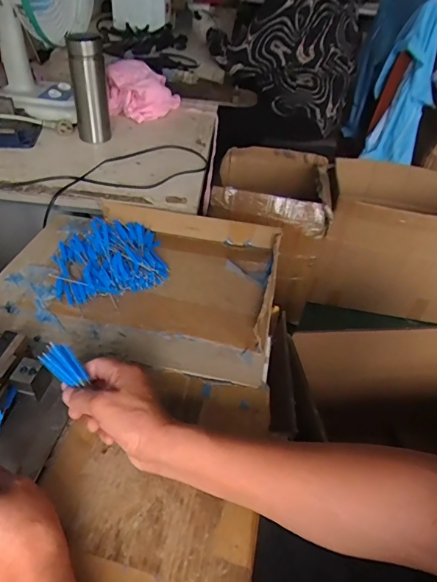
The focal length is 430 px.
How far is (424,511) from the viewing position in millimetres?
319

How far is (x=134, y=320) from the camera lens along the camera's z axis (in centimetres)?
59.3

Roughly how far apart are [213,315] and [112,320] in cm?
13.9

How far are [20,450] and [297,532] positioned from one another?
0.282 m

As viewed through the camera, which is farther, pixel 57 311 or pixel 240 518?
pixel 57 311

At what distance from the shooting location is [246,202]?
1329 millimetres

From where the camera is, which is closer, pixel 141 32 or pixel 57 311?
pixel 57 311

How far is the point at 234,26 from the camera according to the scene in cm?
253.4

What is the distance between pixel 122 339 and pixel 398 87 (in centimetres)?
176.7

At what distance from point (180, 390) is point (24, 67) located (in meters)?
0.926

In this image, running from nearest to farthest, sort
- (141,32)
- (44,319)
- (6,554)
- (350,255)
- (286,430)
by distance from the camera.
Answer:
(6,554)
(44,319)
(286,430)
(350,255)
(141,32)

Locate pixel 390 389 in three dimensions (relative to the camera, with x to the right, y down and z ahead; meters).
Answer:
(0.434, 0.248, 1.090)

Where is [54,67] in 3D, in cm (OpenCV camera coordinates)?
(-52.4, -71.4, 137.7)

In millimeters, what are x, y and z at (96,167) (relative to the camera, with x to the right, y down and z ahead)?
(-247, -250, 871)

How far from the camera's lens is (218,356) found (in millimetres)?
551

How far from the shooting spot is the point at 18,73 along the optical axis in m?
1.024

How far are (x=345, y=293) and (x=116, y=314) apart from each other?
1.321 metres

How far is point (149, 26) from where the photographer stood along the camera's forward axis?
1861 millimetres

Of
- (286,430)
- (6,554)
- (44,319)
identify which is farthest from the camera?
(286,430)

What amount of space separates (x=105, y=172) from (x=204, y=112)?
1.488ft

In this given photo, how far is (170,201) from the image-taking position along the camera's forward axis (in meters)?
0.775

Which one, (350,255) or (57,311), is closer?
(57,311)

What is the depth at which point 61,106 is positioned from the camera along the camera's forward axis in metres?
1.013
